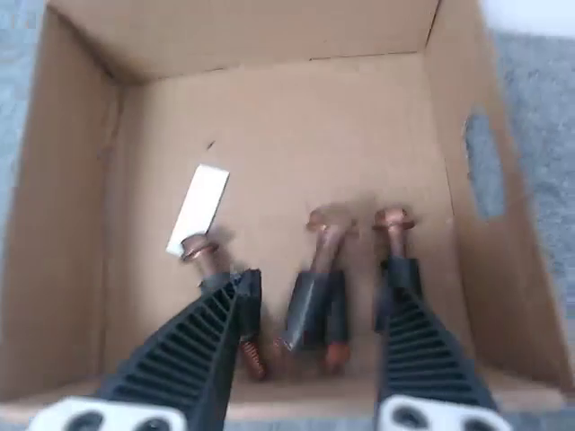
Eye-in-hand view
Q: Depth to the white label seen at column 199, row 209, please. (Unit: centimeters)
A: About 21.5 centimeters.
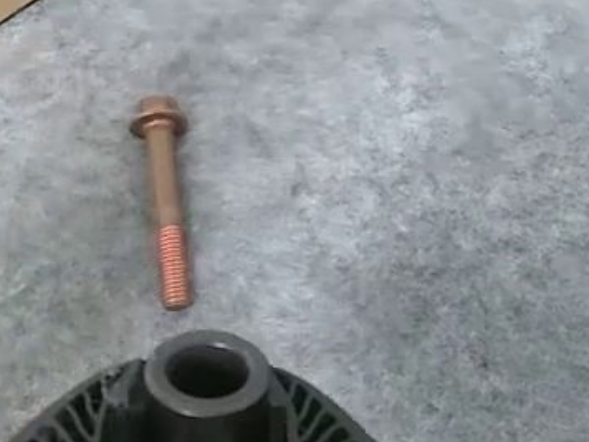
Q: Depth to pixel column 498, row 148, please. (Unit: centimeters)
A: About 24.4 centimeters.
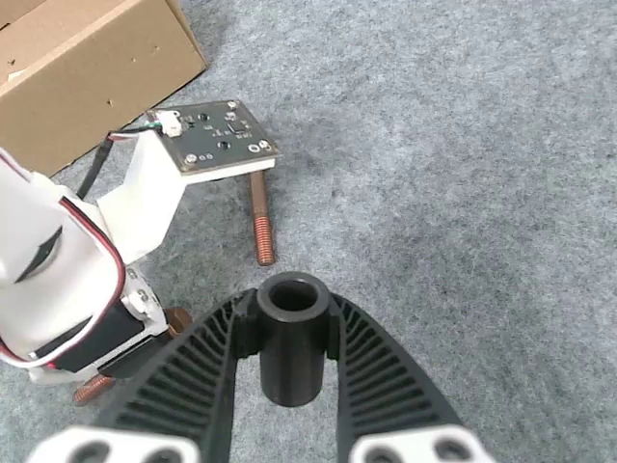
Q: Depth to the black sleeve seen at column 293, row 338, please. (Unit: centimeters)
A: About 11.5 centimeters.
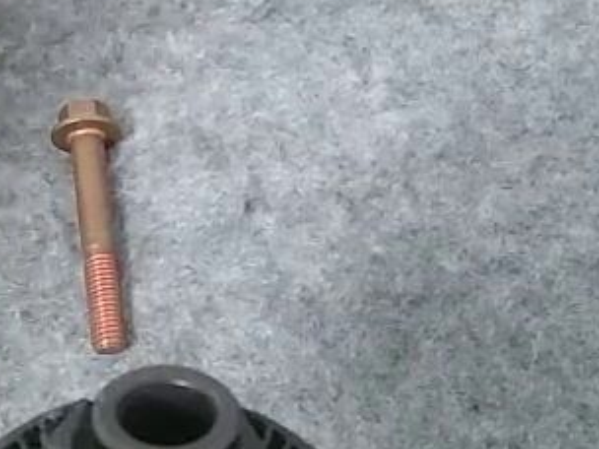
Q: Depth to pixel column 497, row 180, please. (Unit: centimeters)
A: About 24.4 centimeters.
